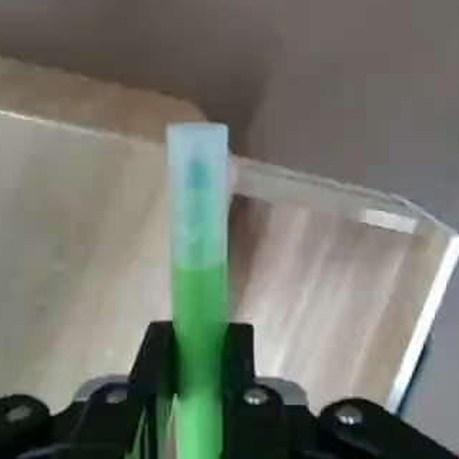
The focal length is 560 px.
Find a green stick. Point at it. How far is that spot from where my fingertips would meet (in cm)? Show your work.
Where the fingertips would meet: at (202, 352), depth: about 15.6 cm
Green stick: at (197, 250), depth: about 13.7 cm
Forward = object depth - fingertip depth = 13.7 - 15.6 = -1.9 cm
Right of the fingertips: about 0.0 cm
Down from the fingertips: about -3.2 cm
Total distance = sqrt(forward^2 + right^2 + down^2) = sqrt((-1.9)^2 + 0.0^2 + (-3.2)^2) = 3.7 cm
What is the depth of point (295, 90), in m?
0.46
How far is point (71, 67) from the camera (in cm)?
43.0
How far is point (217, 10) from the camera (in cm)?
43.8
